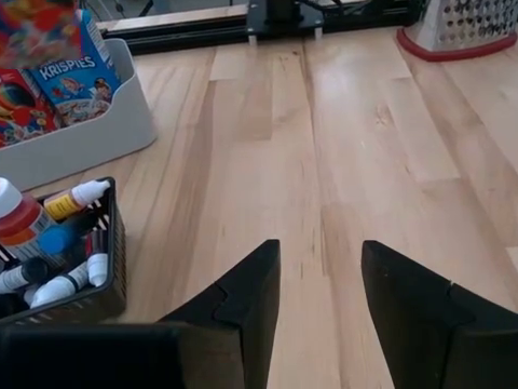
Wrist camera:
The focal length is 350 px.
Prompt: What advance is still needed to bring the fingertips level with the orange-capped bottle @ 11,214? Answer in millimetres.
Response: 116 millimetres

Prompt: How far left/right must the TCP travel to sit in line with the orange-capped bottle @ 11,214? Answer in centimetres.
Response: 19.8 centimetres to the left

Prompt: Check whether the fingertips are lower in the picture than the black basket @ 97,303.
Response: No

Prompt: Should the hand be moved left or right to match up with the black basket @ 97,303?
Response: Left

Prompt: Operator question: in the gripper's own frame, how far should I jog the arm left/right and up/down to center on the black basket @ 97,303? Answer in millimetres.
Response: 142 millimetres to the left, 92 millimetres down

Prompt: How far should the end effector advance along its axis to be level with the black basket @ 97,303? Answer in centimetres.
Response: 10.0 centimetres

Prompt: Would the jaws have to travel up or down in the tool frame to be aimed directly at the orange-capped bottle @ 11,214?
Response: Down

